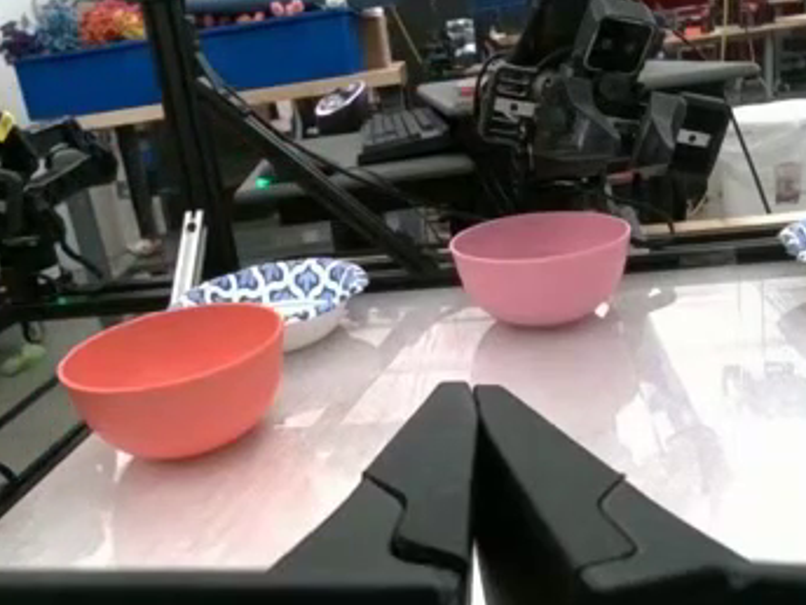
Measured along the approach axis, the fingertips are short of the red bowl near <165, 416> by 323 mm.
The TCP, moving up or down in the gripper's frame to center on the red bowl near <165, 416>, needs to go 184 mm down.
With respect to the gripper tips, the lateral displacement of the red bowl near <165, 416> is 153 mm to the left.
